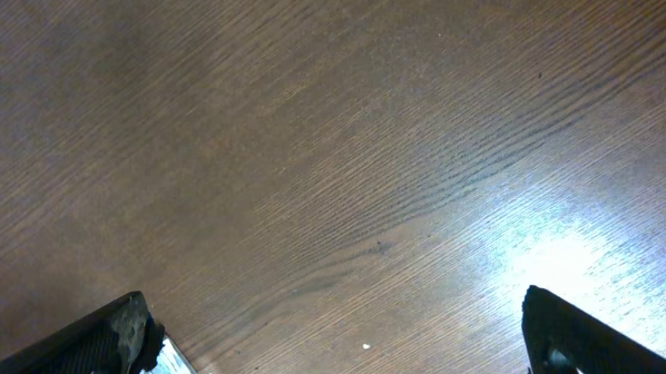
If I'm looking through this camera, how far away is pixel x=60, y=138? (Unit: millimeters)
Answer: 264
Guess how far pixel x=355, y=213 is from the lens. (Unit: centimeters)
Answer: 27.5
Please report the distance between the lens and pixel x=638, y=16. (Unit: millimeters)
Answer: 247
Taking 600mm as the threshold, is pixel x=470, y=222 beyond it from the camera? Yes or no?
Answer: no
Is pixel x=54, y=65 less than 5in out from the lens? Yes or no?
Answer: no
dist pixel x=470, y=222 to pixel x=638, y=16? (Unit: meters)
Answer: 0.178
